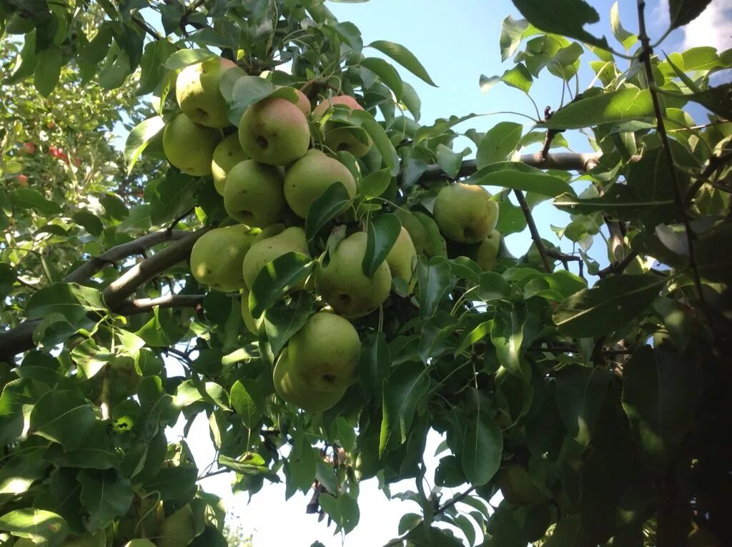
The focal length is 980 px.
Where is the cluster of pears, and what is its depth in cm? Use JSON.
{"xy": [263, 212], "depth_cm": 90.0}
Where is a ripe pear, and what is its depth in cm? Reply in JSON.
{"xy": [352, 279], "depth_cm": 81.6}
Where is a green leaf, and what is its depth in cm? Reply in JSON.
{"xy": [607, 304], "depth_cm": 70.9}
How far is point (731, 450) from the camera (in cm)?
70.3
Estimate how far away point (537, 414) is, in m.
0.82
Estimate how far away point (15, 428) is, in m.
0.87
